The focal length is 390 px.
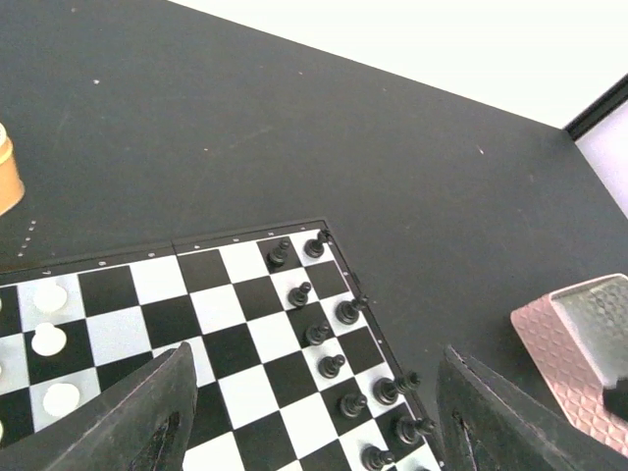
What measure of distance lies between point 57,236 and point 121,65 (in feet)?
0.69

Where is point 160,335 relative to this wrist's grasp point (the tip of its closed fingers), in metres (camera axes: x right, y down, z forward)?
(-0.101, 0.029, 0.151)

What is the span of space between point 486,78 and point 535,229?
311 millimetres

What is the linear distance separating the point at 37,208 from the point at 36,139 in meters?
0.07

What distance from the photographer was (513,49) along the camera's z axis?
25.11 inches

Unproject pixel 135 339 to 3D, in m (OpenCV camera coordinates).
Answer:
(-0.113, 0.063, 0.240)

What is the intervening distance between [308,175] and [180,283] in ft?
0.62

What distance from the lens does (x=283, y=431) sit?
244 millimetres

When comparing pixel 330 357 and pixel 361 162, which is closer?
pixel 330 357

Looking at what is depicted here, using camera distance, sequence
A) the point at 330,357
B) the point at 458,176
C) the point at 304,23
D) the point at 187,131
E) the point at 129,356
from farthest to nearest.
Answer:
the point at 304,23 → the point at 458,176 → the point at 187,131 → the point at 330,357 → the point at 129,356

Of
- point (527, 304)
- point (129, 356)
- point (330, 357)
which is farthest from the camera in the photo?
point (527, 304)

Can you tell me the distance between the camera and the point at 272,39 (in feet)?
1.73

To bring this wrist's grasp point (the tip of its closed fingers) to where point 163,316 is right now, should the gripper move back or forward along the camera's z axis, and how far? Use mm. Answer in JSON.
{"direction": "forward", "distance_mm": 159}

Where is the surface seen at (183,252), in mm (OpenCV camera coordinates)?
(-98, 11, 286)

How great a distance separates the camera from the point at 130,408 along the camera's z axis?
0.07 meters

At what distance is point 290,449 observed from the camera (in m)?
0.24

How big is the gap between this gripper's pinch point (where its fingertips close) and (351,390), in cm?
19.9

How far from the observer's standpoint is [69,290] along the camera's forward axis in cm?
24.1

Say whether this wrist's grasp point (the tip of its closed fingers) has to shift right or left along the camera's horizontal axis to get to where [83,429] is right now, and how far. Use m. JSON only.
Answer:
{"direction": "left", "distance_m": 0.035}

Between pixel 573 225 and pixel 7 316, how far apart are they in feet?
2.21

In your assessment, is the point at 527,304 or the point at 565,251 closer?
the point at 527,304

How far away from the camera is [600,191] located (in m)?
0.68

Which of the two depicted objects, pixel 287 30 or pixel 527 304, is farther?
pixel 287 30

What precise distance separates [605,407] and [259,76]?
45.5cm

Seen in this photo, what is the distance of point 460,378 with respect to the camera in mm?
80

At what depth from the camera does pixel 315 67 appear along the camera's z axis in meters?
0.53

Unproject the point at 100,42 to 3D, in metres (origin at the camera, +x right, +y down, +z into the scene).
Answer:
(-0.223, -0.203, 0.395)
